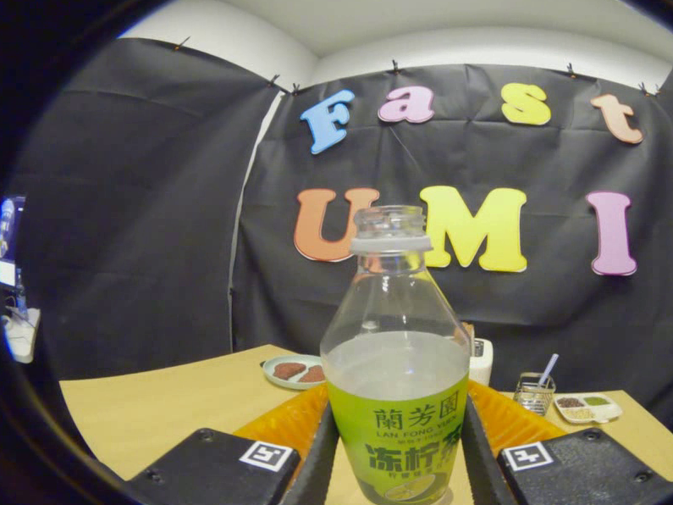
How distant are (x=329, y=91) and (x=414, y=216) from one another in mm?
1399

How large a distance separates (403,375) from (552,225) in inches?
32.00

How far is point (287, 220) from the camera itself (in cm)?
105.5

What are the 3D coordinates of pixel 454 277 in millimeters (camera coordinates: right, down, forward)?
(345, 83, 751)

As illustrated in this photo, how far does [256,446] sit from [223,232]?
1123mm

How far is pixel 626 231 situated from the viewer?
44.7cm

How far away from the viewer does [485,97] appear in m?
0.77

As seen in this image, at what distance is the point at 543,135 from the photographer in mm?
643

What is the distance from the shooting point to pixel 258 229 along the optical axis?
3.513 feet

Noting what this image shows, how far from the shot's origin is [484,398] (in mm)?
95

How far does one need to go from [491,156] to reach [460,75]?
1.710 ft

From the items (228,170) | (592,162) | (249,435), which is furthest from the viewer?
(228,170)

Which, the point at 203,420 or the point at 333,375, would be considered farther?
the point at 203,420

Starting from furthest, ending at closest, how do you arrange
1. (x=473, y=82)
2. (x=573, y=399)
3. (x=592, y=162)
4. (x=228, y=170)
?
1. (x=228, y=170)
2. (x=473, y=82)
3. (x=592, y=162)
4. (x=573, y=399)

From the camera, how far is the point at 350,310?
0.10 m

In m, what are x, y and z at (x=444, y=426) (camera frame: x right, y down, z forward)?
(0.038, 0.080, 0.081)

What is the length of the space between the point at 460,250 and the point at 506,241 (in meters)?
0.14

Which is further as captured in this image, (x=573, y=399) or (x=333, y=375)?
(x=573, y=399)

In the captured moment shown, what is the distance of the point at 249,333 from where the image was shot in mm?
1037

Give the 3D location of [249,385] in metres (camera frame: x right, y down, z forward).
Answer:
(-0.239, 0.361, 0.578)

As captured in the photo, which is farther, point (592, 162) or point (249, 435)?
point (592, 162)

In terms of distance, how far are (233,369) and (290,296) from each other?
15.10 inches

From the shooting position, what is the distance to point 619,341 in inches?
16.22
